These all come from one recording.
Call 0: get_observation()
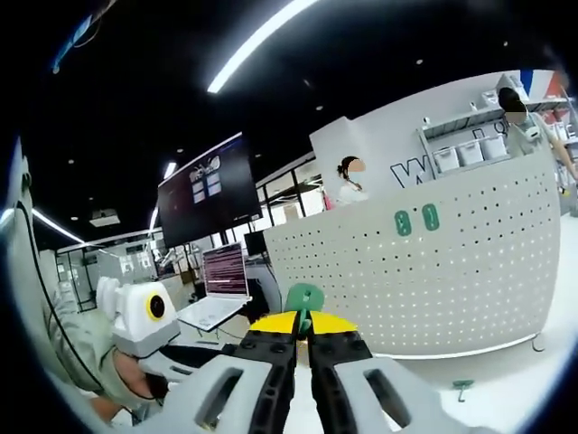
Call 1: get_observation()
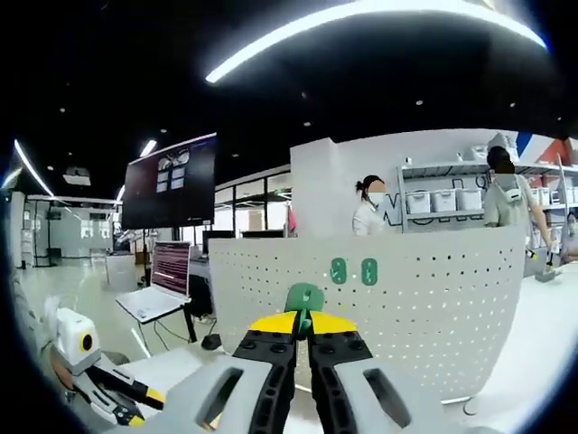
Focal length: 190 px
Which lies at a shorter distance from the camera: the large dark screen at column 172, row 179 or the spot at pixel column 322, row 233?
The large dark screen at column 172, row 179
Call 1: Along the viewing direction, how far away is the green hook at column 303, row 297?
12.2 centimeters
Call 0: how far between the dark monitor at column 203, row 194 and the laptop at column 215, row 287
44.8 centimeters
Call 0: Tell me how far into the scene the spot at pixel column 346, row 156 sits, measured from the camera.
271.8 centimeters
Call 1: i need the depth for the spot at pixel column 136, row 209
63.0 centimeters
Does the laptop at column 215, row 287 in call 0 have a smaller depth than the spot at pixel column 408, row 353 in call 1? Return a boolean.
False
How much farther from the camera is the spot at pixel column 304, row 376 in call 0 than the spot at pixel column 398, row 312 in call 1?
9.8 centimeters
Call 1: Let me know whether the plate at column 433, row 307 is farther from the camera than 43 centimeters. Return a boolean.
False
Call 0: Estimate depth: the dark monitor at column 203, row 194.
71.3 centimeters
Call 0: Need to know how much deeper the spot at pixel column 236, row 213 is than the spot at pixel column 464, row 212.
45.8 centimeters
